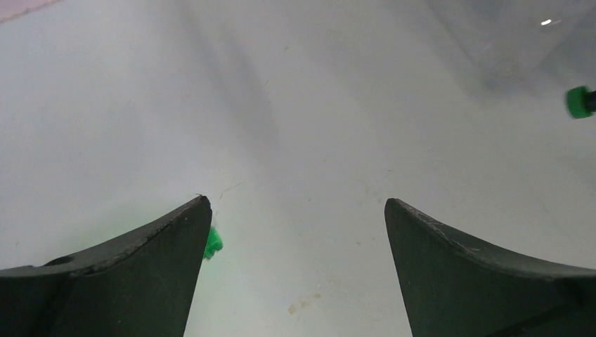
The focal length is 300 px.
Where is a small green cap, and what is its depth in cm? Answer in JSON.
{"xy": [214, 246], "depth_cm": 29.0}
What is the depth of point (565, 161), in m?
0.336
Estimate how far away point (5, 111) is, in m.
0.389
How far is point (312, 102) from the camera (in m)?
0.374
